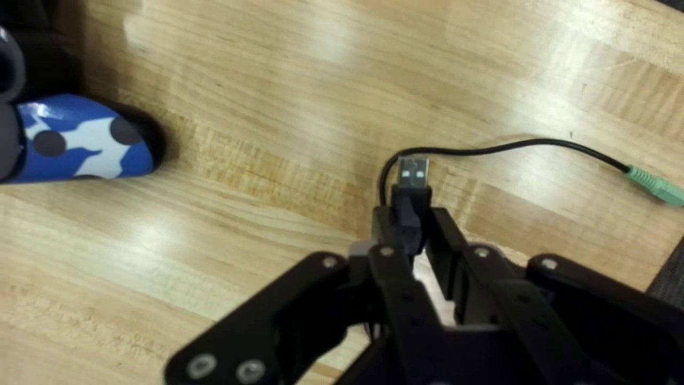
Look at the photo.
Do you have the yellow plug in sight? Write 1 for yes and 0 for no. 0
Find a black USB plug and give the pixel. (412, 205)
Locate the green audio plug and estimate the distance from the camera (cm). (659, 186), 19.5 centimetres
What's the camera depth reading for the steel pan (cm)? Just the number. Not in view.
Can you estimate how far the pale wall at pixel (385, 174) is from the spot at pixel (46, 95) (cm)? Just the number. Not found.
